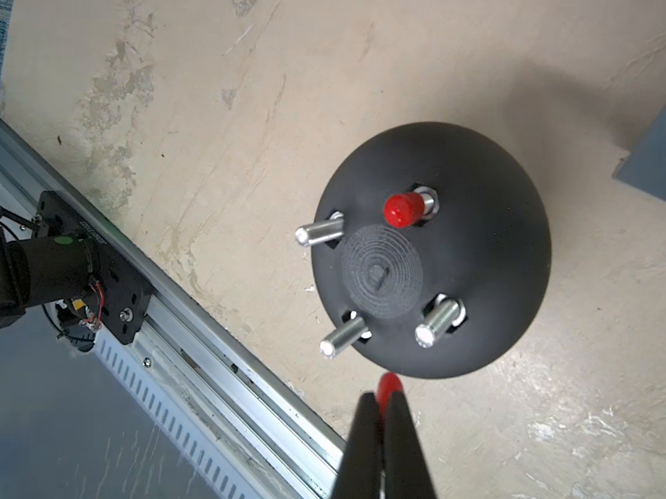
**width of the black round dome?
[a] 17 cm
[b] 4 cm
[c] 9 cm
[d] 33 cm**
c

